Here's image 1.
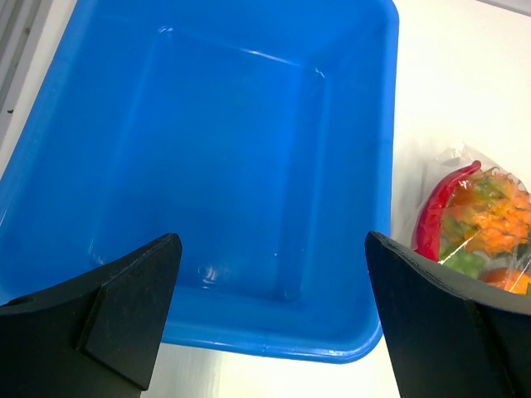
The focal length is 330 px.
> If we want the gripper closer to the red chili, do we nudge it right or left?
Right
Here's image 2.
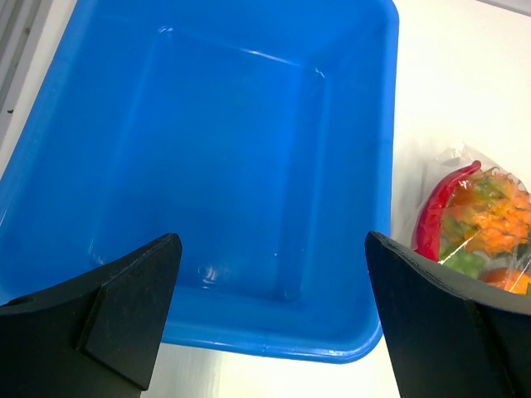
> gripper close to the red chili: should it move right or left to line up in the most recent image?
Right
